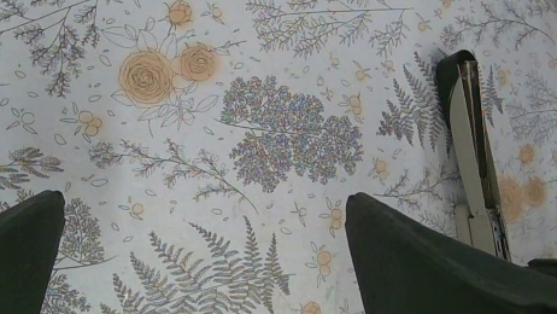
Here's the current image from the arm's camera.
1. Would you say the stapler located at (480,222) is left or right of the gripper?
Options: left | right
right
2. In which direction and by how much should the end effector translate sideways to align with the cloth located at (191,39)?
1.3 cm left
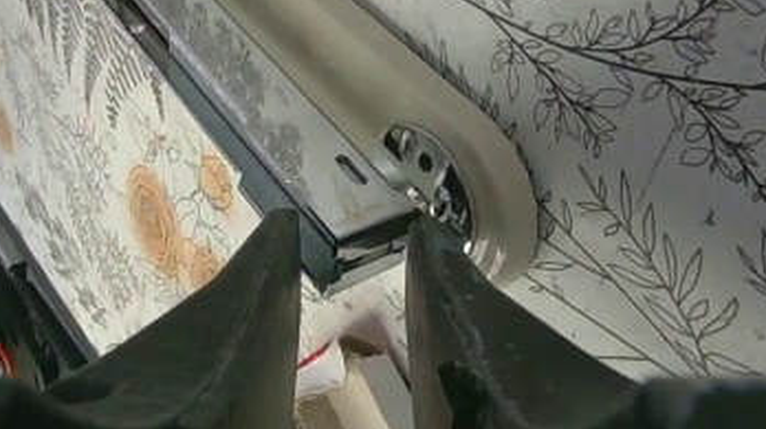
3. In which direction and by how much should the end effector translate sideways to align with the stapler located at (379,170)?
0.4 cm right
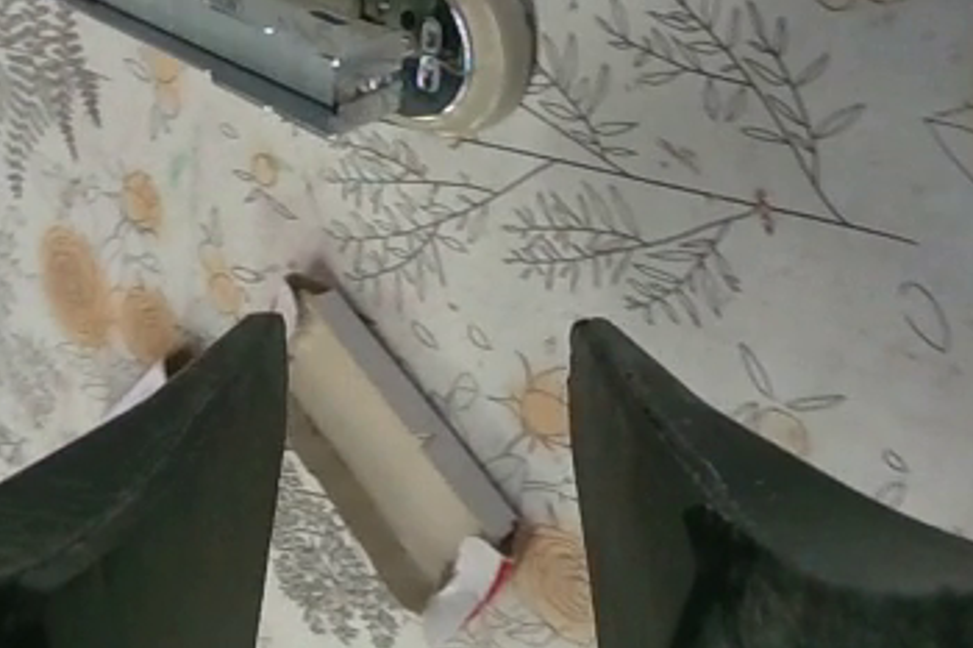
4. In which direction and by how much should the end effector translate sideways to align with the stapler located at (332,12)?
1.7 cm left
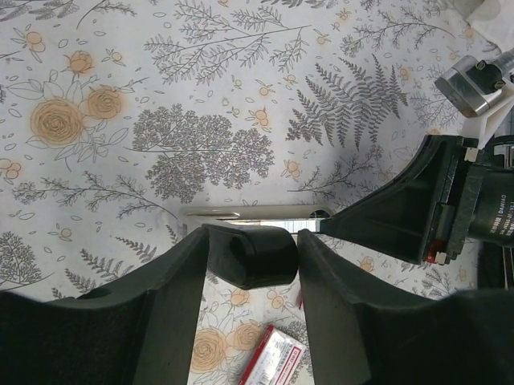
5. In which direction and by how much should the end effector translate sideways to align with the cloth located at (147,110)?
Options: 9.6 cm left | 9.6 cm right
9.6 cm left
